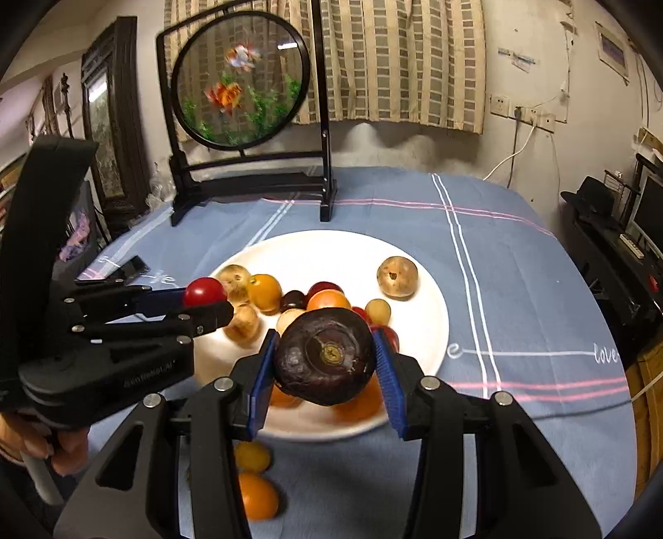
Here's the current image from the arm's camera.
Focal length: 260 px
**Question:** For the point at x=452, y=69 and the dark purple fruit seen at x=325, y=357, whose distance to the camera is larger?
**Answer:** point at x=452, y=69

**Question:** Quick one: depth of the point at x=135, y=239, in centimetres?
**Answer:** 43.1

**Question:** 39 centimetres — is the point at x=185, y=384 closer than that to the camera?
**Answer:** Yes.

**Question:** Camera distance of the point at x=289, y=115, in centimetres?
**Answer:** 39.0

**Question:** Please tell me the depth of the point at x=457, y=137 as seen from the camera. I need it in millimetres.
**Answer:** 841

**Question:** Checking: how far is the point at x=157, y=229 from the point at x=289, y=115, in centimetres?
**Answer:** 36.3

